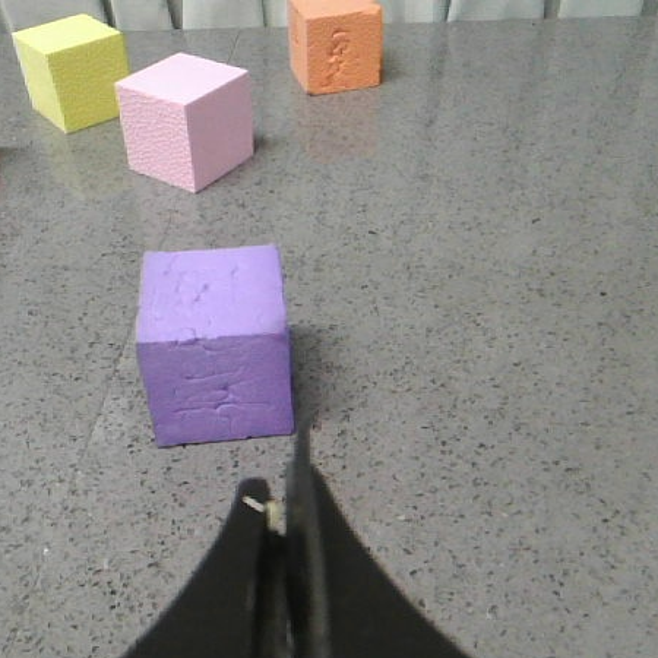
- After rotating the image 180 degrees, would the top block located at x=335, y=35 be shown lower than the textured purple cube located at x=211, y=332? Answer in JSON.
- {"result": "yes"}
- Does the top block located at x=335, y=35 miss out on being the less distant of it and the textured purple cube located at x=211, y=332 from the lens? Answer in JSON.
- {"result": "yes"}
- Relative to the textured purple cube located at x=211, y=332, does the top block located at x=335, y=35 belong to the foreground or the background of the shot? Answer in JSON.
- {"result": "the background"}
- Which side of the textured purple cube located at x=211, y=332 is the inner side, facing the top block located at x=335, y=35, in the image, right or left? Answer in JSON.
- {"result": "right"}
- If a horizontal line sweeps down the photo from its top edge, which would it touch first, the yellow cube located at x=72, y=57 or the textured purple cube located at x=211, y=332? Answer in JSON.
- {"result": "the yellow cube"}
- Would a person facing the camera see the textured purple cube located at x=211, y=332 to the left of the top block located at x=335, y=35? Answer in JSON.
- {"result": "no"}
